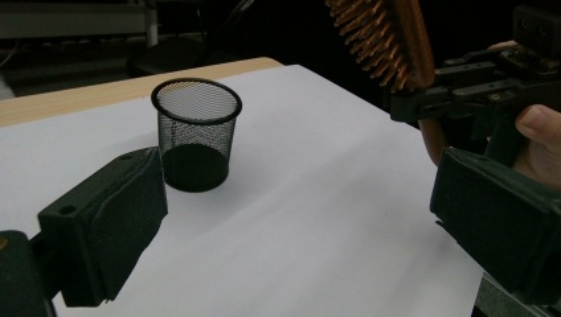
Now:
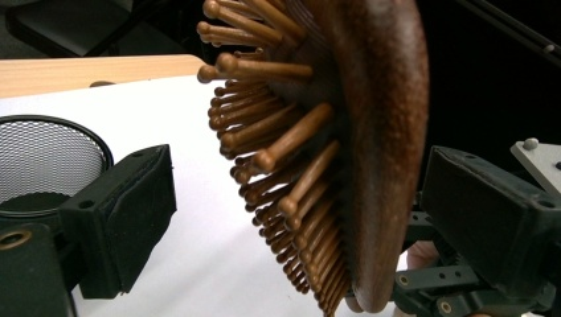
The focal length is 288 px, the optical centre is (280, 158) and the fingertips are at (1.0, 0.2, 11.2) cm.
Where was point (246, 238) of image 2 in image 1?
[348, 158]
